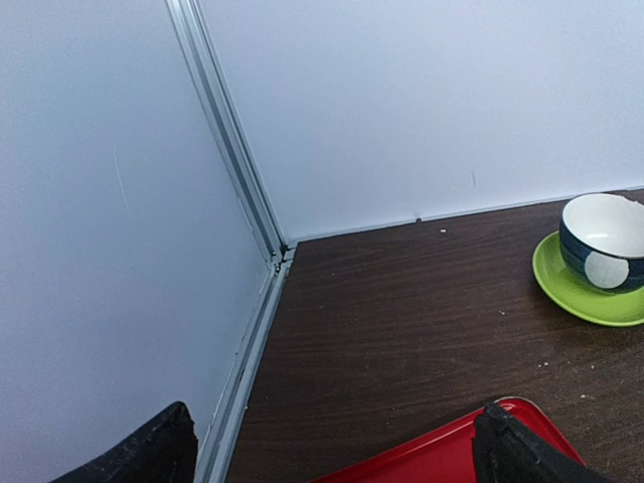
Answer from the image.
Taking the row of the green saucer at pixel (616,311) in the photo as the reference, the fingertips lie below it.
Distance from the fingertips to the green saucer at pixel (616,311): 29.0 cm.
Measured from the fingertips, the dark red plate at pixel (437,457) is 15.2 cm away.
